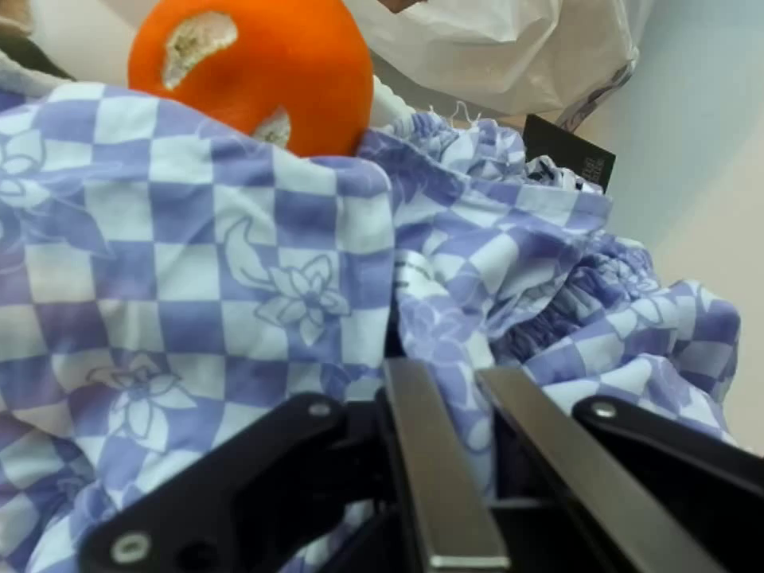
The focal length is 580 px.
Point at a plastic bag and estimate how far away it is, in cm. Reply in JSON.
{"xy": [520, 56], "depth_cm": 27.8}
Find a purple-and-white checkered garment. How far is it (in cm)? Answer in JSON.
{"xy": [155, 267], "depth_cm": 13.5}
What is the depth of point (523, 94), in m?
0.302
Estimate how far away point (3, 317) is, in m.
0.132
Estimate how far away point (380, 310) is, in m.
0.144
